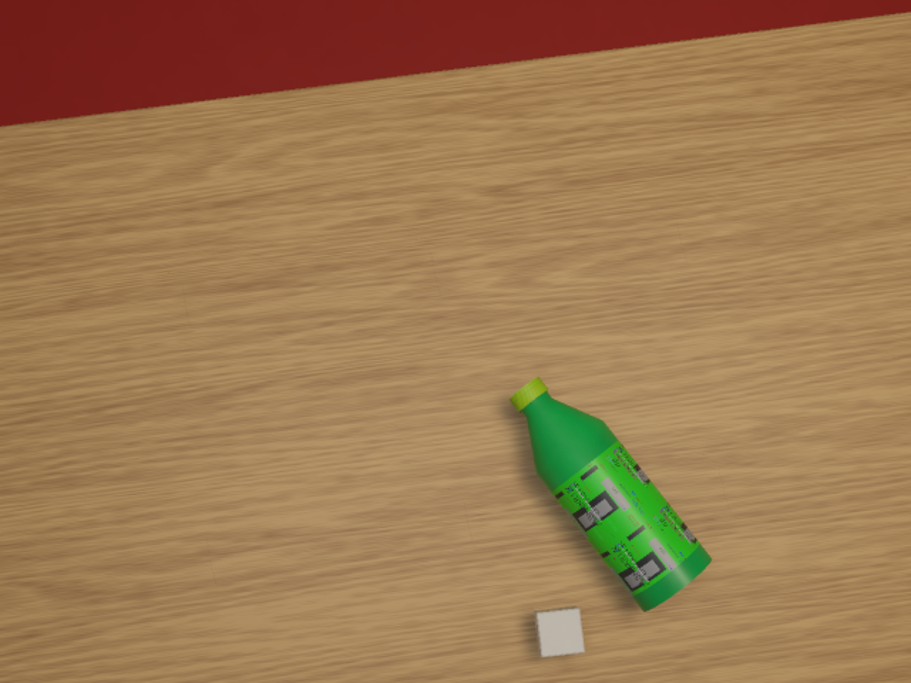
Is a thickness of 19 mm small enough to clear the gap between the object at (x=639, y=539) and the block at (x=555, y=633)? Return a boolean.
True
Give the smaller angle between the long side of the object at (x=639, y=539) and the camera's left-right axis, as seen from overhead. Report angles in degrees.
Roughly 53 deg
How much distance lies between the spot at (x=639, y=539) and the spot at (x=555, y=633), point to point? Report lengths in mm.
Roughly 99 mm
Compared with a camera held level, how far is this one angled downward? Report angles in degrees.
Roughly 80 deg
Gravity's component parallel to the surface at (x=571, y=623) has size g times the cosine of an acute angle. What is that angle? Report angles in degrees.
Roughly 90 deg
